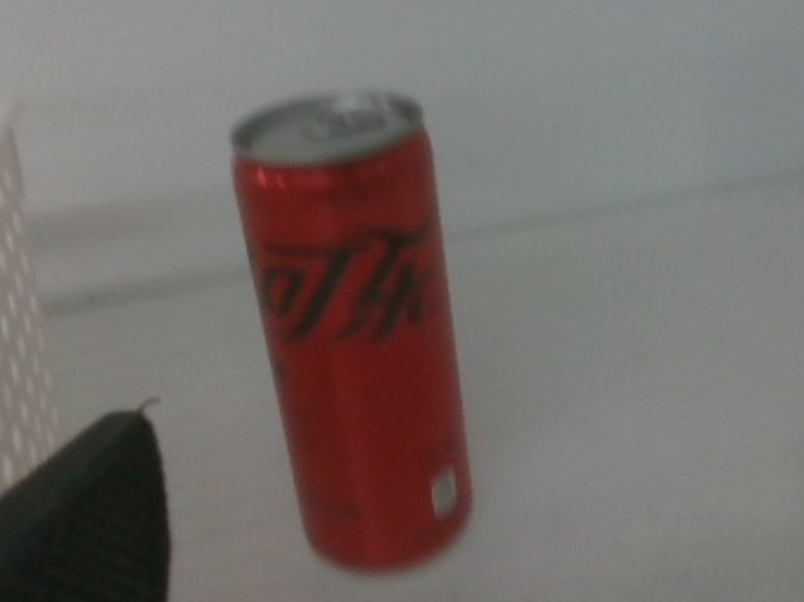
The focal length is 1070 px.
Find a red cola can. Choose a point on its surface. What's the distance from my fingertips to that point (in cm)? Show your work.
Where the fingertips would meet: pixel (498, 470), depth ≈ 11.9 cm
Red cola can: pixel (359, 337), depth ≈ 30.0 cm
Forward = object depth - fingertip depth = 30.0 - 11.9 = 18.1 cm
Right of the fingertips ≈ -3.3 cm
Down from the fingertips ≈ 0.6 cm
Total distance = √(forward² + right² + down²) = √(18.1² + (-3.3)² + 0.6²) = 18.4 cm
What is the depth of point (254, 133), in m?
0.294
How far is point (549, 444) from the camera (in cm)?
40.7
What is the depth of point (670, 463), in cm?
39.1
